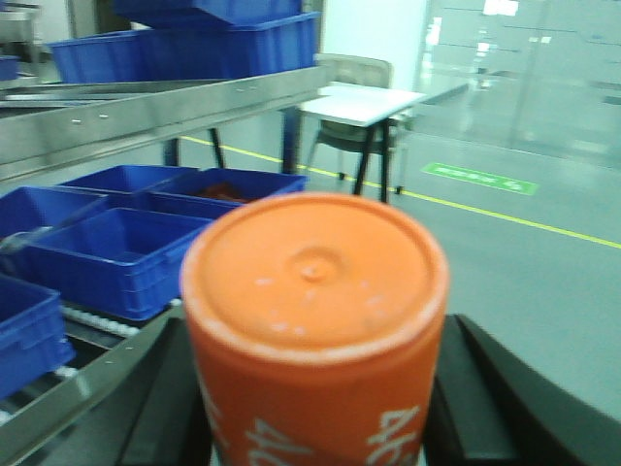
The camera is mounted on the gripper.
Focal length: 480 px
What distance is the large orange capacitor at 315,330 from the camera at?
Roughly 0.073 metres.
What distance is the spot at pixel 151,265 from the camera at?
Roughly 1.091 metres.
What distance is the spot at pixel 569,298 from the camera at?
Roughly 2.885 metres.
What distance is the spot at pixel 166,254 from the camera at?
Roughly 1.118 metres.
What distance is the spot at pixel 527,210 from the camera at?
Roughly 4.130 metres.
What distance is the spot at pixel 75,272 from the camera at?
Roughly 1.114 metres.
